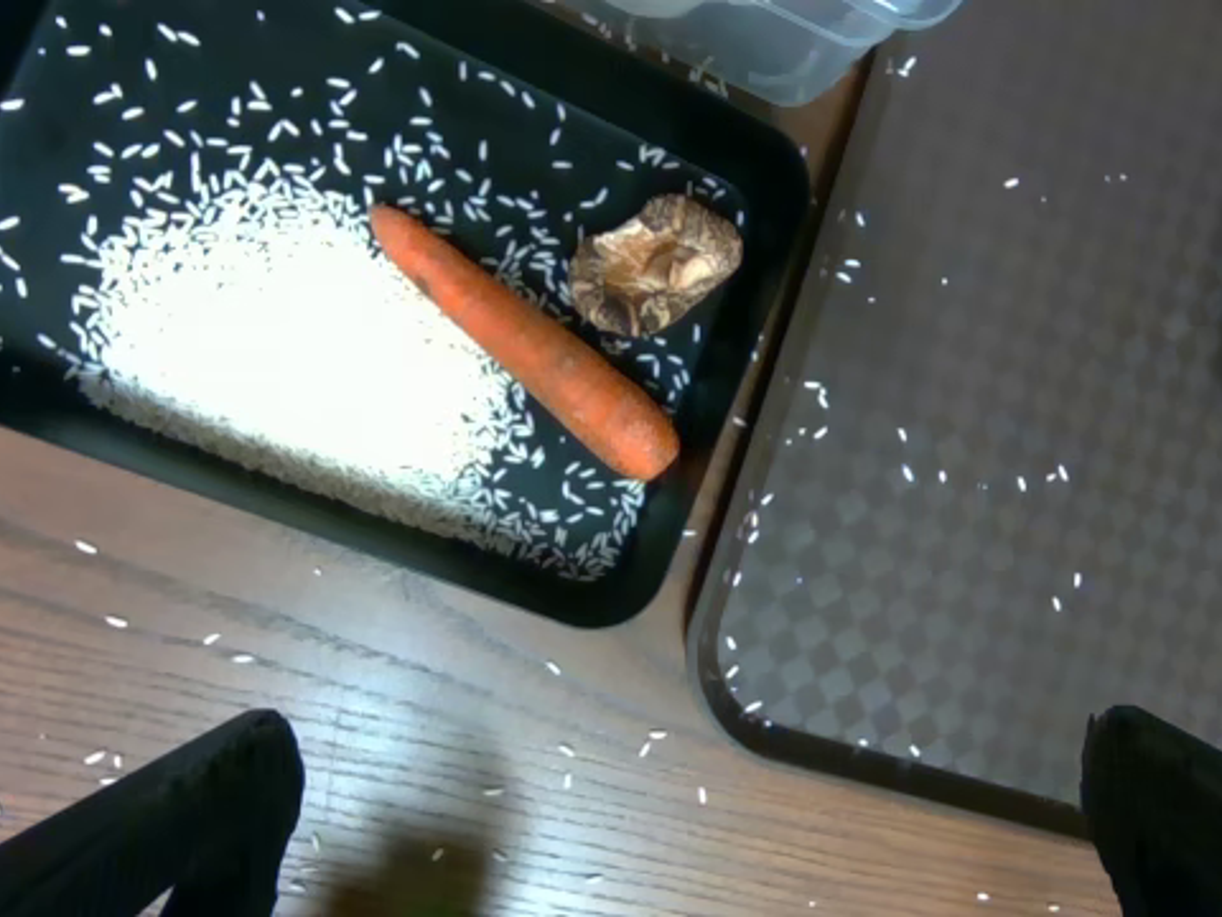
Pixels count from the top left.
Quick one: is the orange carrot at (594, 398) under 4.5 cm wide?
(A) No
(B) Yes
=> B
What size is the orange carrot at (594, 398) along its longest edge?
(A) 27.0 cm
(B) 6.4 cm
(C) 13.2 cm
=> C
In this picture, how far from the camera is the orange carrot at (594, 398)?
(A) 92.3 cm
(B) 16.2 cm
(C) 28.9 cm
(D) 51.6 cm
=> C
